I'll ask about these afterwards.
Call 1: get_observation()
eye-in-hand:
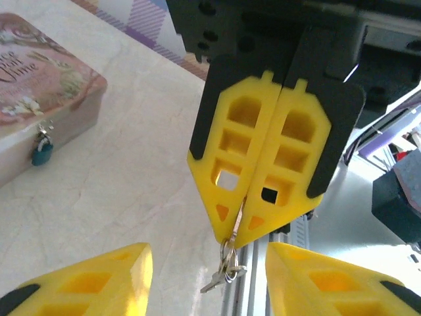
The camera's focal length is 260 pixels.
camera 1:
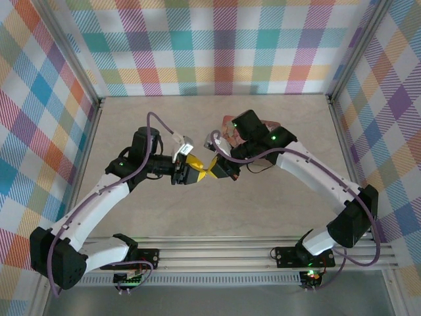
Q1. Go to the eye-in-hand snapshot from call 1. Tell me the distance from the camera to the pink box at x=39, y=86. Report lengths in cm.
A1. 32.0 cm.

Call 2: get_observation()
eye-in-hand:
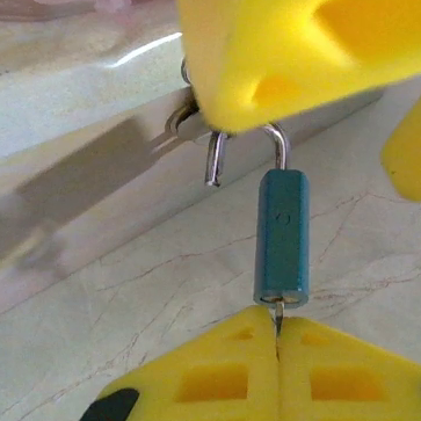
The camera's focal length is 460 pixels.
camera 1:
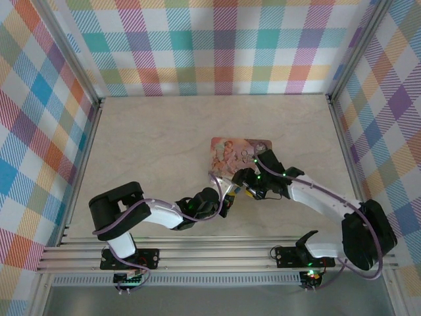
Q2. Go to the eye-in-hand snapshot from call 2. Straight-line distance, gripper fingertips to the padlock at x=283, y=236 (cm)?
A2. 2.1 cm.

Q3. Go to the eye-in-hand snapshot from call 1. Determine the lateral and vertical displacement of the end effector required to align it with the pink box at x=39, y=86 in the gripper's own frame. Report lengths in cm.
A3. 20.9 cm to the left, then 1.4 cm up.

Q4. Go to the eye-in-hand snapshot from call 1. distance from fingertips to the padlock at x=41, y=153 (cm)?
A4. 30.8 cm.

